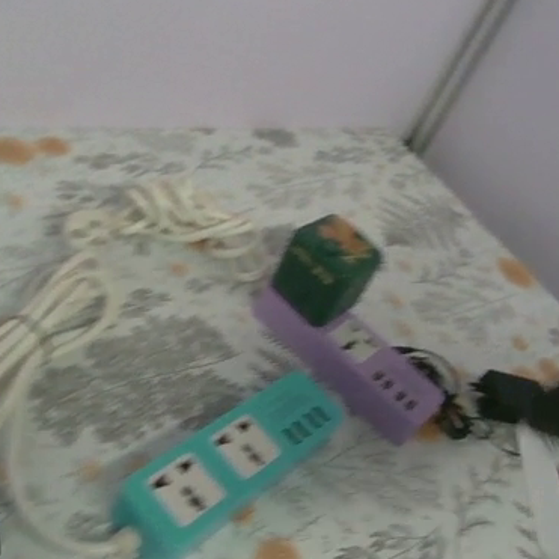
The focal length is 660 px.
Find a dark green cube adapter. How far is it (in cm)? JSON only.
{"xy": [329, 262], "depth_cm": 46.4}
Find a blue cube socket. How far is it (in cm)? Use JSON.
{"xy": [210, 476], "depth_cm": 37.5}
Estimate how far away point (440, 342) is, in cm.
59.0
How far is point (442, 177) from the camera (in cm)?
88.6
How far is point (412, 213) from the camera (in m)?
0.74
